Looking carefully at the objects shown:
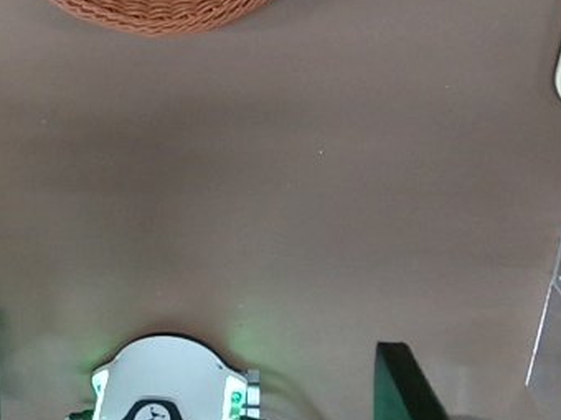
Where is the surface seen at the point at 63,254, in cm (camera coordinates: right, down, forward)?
(-23.9, 4.9, 69.6)

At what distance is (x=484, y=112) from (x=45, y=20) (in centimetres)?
41.4

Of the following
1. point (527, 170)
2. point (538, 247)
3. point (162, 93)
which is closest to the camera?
point (162, 93)

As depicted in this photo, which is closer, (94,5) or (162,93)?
(94,5)

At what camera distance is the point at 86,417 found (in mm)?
806

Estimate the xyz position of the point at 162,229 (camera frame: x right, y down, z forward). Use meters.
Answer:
(-0.126, 0.020, 0.678)

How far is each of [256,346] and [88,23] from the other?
414 mm

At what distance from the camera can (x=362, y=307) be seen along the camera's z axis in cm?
73.3

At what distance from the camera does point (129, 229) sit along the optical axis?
2.224 feet

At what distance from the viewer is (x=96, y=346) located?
0.768 meters

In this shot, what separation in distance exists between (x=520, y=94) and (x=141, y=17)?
35.0 centimetres

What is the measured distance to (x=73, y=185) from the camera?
648 mm

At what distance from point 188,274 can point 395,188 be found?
0.792 feet

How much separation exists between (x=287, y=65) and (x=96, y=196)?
244mm

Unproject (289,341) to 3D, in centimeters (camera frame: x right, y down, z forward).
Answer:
(0.9, 15.1, 76.1)

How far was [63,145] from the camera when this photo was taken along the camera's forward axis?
2.045ft

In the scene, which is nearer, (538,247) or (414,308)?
(538,247)

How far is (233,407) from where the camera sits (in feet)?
2.581

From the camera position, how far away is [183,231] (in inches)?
26.72

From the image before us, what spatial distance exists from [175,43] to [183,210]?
0.180 metres

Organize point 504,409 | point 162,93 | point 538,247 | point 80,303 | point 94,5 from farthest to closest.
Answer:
1. point 504,409
2. point 80,303
3. point 538,247
4. point 162,93
5. point 94,5

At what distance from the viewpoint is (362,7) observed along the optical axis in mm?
549

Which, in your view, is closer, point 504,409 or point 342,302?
point 342,302
